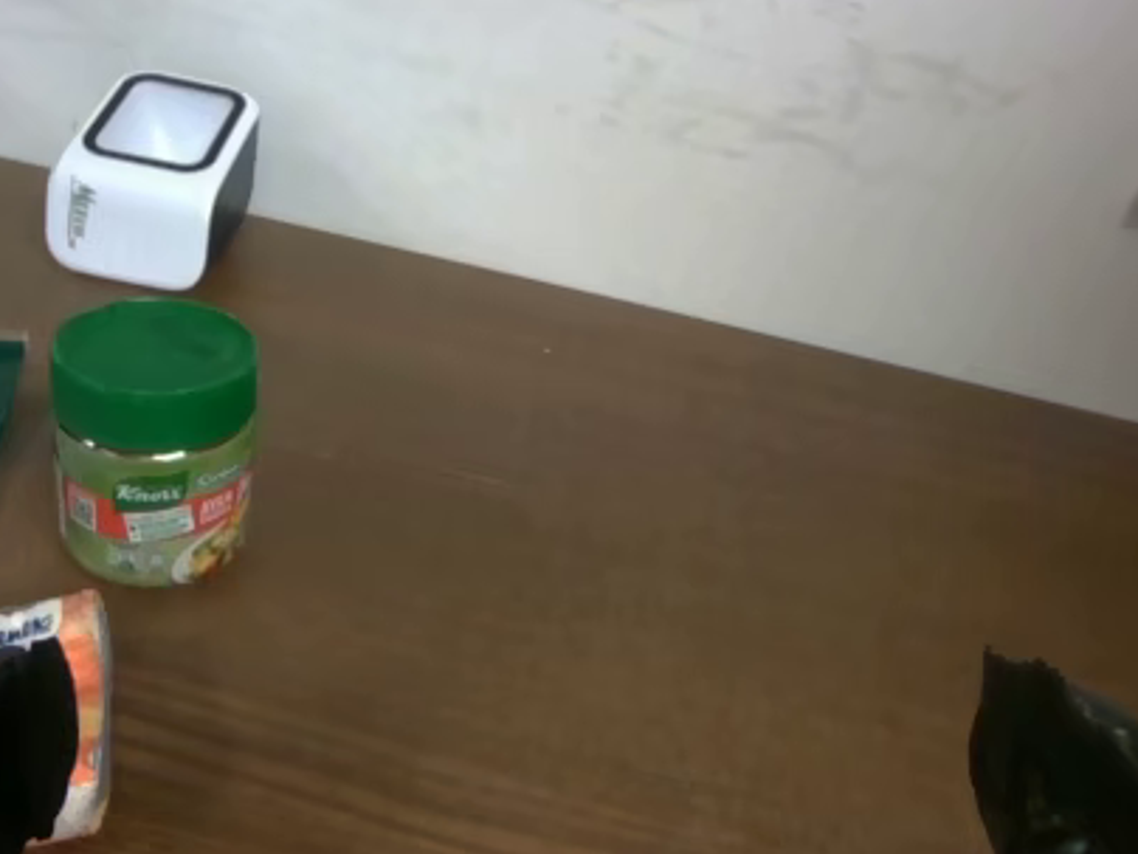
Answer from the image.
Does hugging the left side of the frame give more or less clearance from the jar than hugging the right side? Less
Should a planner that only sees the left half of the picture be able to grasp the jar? Yes
